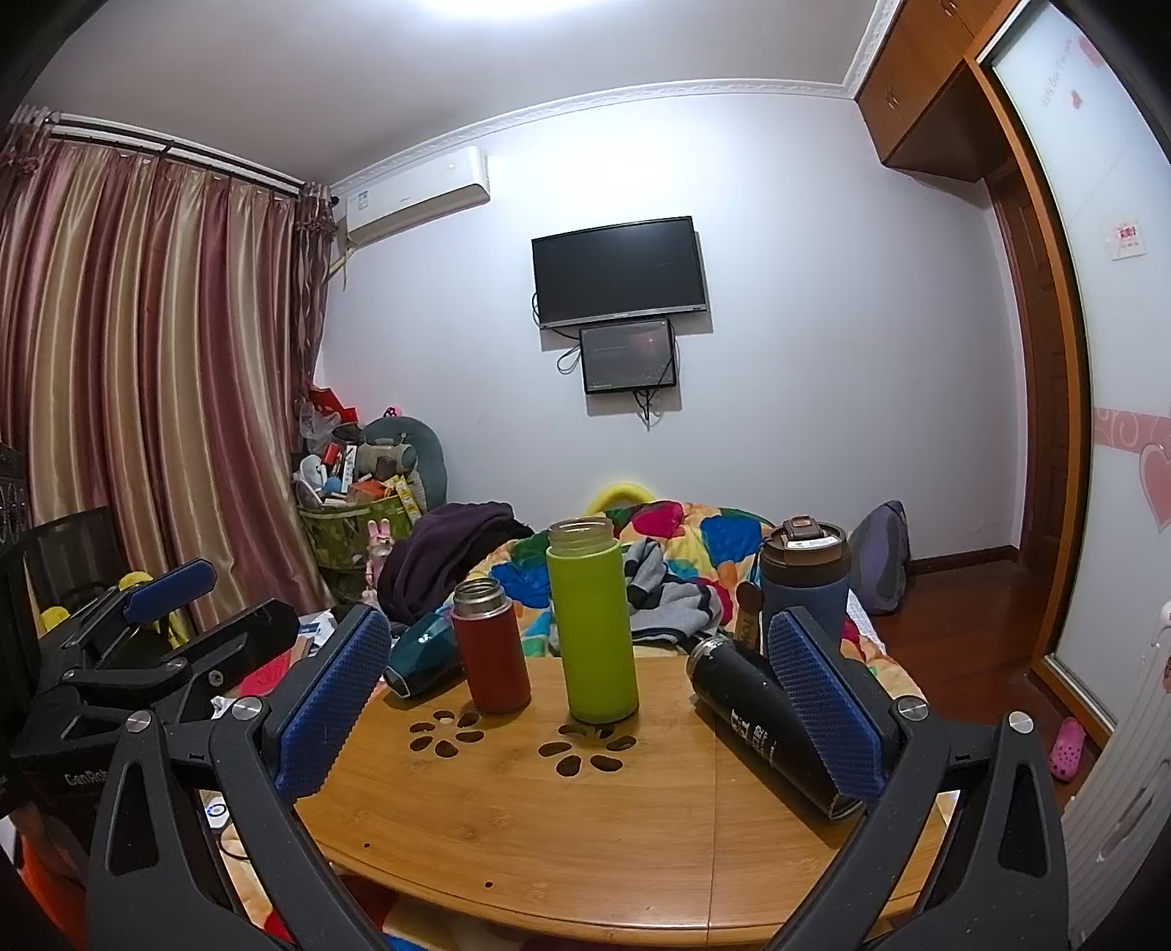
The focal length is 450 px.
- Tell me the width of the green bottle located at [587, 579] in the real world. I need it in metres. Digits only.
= 0.060
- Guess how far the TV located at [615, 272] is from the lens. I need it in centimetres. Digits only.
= 180.7
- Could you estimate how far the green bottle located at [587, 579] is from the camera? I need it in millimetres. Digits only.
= 346
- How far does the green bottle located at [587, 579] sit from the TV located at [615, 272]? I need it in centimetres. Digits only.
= 177.7
